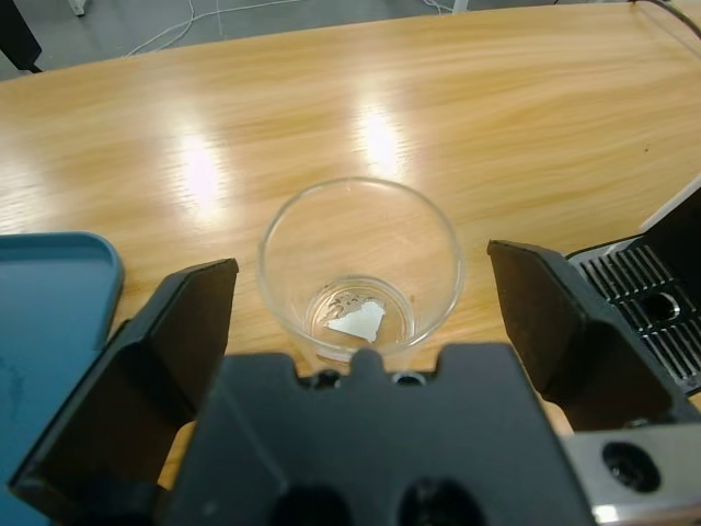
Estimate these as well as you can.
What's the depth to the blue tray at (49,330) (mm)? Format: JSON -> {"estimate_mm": 176}
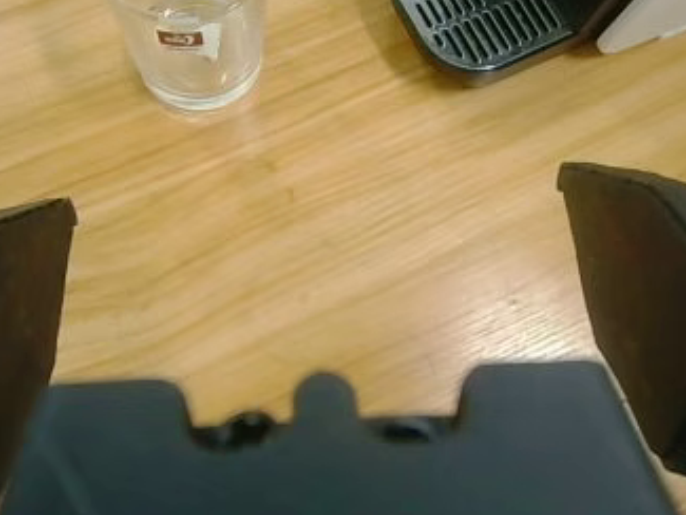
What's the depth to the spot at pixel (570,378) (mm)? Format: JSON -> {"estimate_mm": 58}
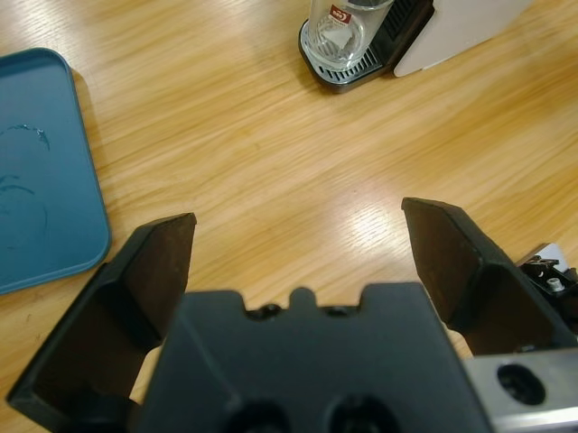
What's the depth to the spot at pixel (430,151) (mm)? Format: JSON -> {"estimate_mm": 327}
